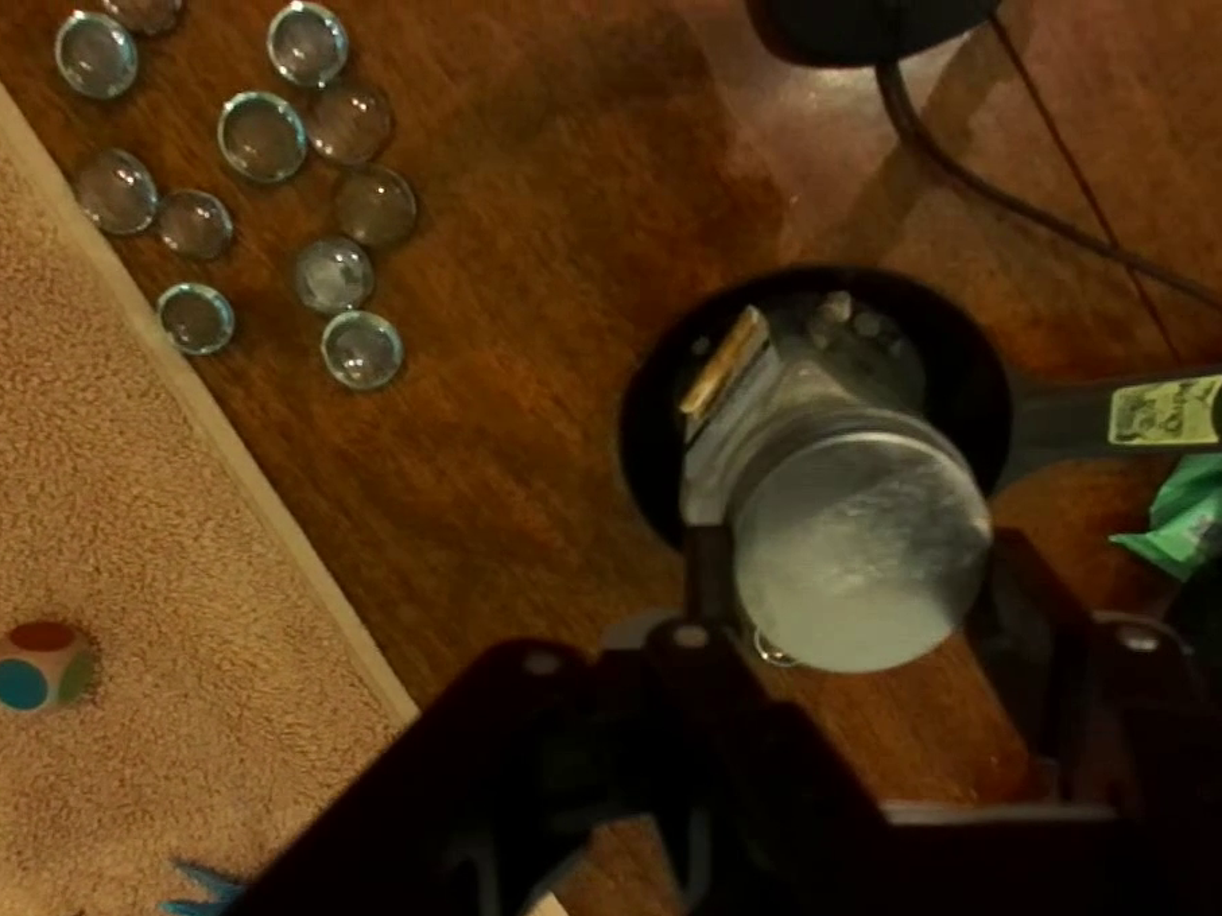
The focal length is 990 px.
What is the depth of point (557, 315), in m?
0.263
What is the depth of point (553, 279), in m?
0.260
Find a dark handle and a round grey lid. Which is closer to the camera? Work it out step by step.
Dark handle: pixel (1143, 414), depth ≈ 23.3 cm
Round grey lid: pixel (861, 515), depth ≈ 16.0 cm
Comparison: 16.0 < 23.3
Closer to the camera: round grey lid
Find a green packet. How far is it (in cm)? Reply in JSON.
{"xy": [1203, 495], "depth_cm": 26.8}
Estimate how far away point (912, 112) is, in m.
0.244
